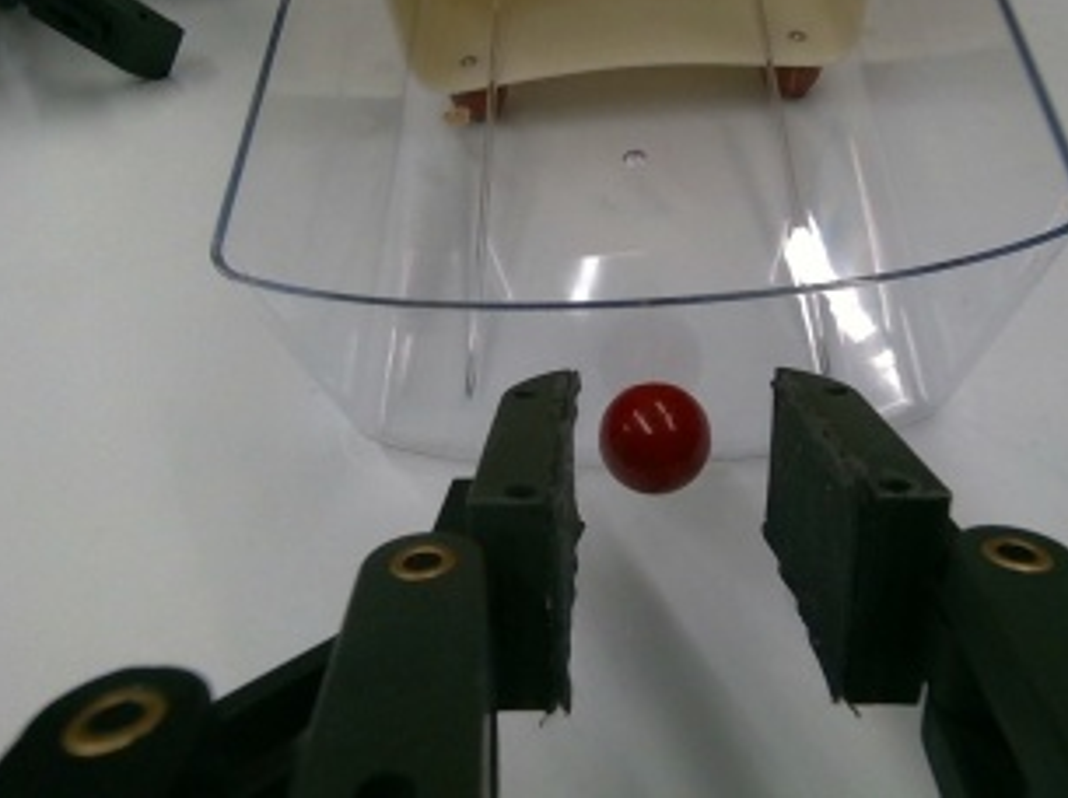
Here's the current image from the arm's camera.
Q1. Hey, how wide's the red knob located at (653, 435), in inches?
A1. 0.6 inches

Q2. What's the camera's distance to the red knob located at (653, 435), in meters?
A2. 0.107 meters

